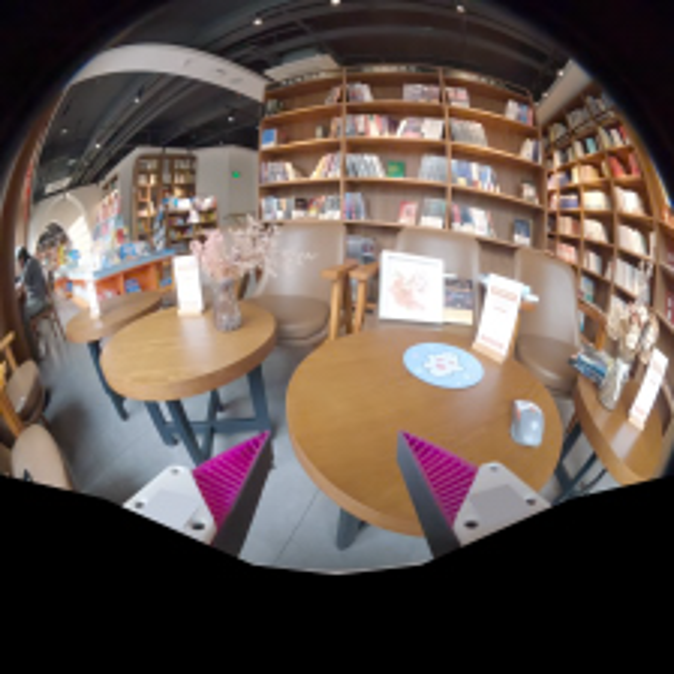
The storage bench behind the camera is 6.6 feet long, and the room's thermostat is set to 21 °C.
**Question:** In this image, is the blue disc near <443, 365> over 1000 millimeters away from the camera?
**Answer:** No.

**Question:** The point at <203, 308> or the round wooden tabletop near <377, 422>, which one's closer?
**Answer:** The round wooden tabletop near <377, 422>.

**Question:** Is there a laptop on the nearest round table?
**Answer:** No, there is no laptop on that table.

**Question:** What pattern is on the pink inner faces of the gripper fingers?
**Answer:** Parallel ridges or stripes

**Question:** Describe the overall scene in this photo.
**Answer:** This looks like a bookshop or library café with wooden tables, brown chairs and tall shelves full of books. Small signs and vases of dried-looking flowers stand on some of the tables. Two gripper fingers reach in from the bottom of the view.

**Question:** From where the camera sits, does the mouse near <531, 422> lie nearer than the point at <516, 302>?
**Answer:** Yes.

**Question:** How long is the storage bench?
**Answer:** 6.6 feet

